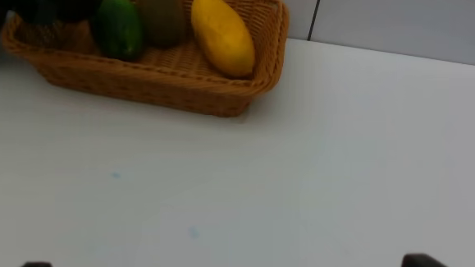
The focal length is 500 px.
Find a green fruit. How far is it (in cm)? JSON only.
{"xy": [116, 25], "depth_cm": 57.6}
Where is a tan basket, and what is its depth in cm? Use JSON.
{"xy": [175, 78], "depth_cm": 50.3}
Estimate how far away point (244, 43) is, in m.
0.57
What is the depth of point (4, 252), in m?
0.43
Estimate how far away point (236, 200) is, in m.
0.49
